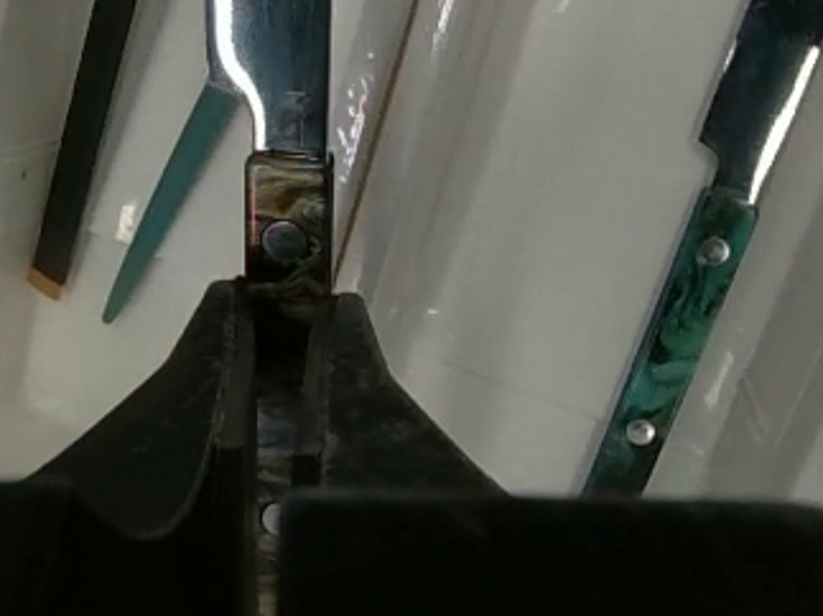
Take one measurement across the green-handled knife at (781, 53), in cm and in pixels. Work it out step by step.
Physical size ≈ 1.7 cm
Edge pixels: (736, 35), (814, 67)
Size in the image = √((814 − 736)² + (67 − 35)²) = 84 px
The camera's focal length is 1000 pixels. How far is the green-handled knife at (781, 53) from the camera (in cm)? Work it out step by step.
Depth = focal length × physical size / size in the image = 1000 × 1.7 / 84 = 20.2 cm
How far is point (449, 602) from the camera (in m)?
0.03
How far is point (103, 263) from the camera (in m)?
0.27
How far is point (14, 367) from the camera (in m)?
0.28
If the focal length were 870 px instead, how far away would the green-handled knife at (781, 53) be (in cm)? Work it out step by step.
Depth = focal length × physical size / size in the image = 870 × 1.7 / 84 = 17.6 cm
